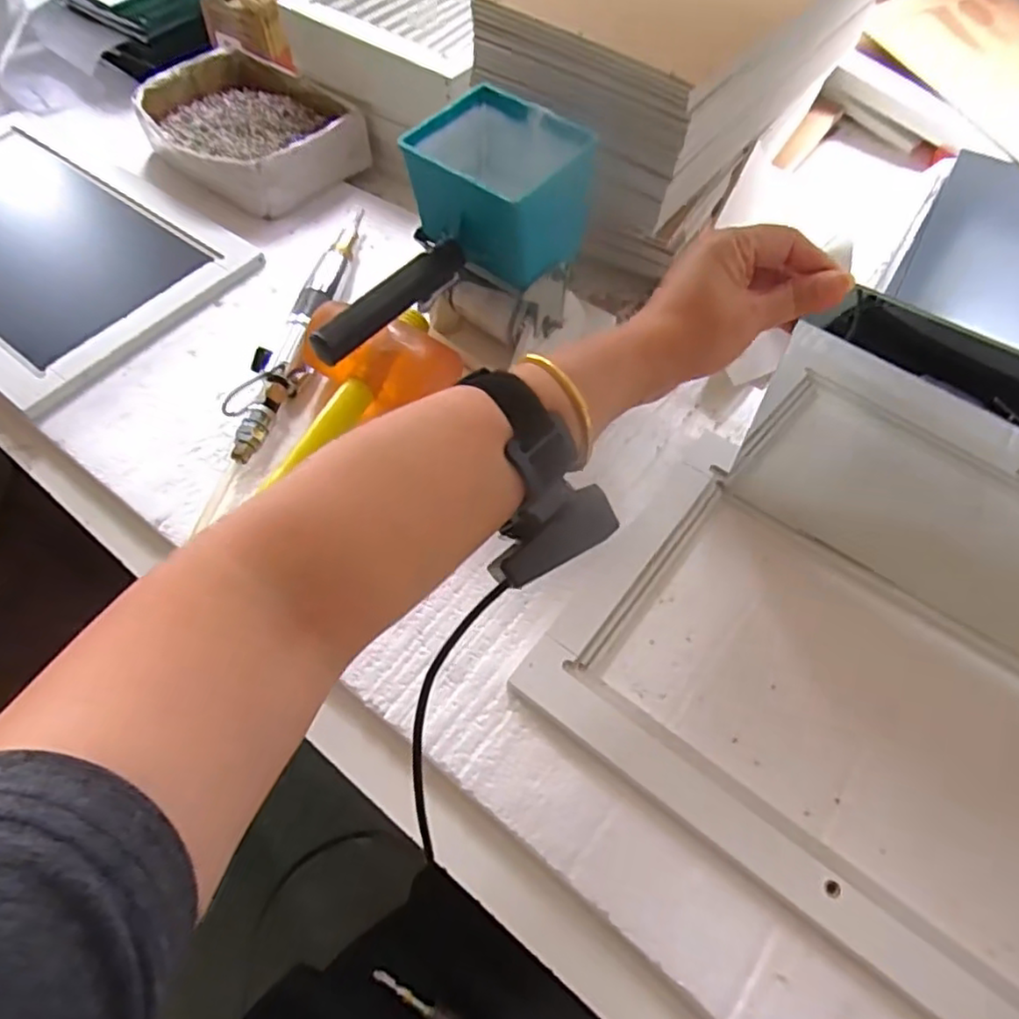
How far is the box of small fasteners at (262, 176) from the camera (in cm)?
71.9
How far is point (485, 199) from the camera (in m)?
0.44
